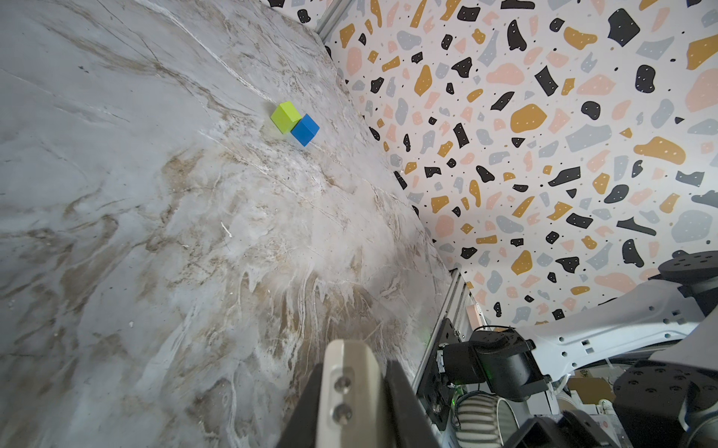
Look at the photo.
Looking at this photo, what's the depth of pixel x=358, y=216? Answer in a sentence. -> That's 461 mm.
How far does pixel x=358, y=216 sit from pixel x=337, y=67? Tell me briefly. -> Roughly 496 mm.
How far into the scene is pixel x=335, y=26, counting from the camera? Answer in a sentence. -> It's roughly 688 mm from the lens.
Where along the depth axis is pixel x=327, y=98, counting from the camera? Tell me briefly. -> Looks like 554 mm.
